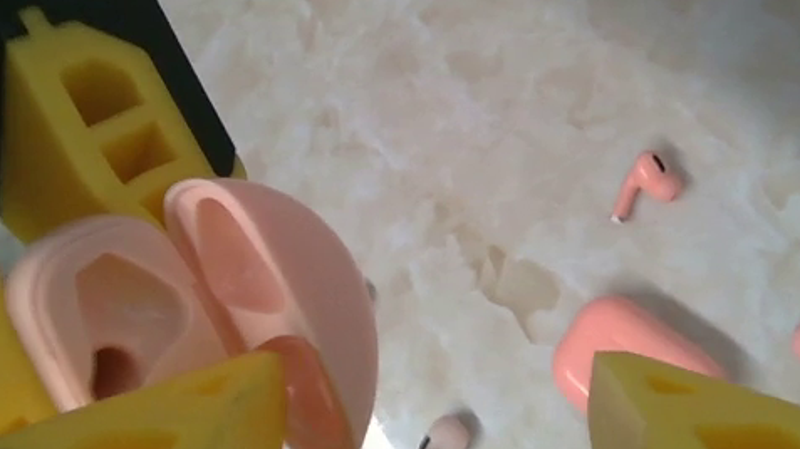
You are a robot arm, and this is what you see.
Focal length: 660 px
Along the approach direction, how far is the closed pink case seen at <626, 339> past the fingertips? Tell me briefly.
=> 11.4 cm ahead.
Tell me the sideways offset of the closed pink case seen at <626, 339> relative to the end effector. Answer in a sentence.
=> That's 7.0 cm to the right.
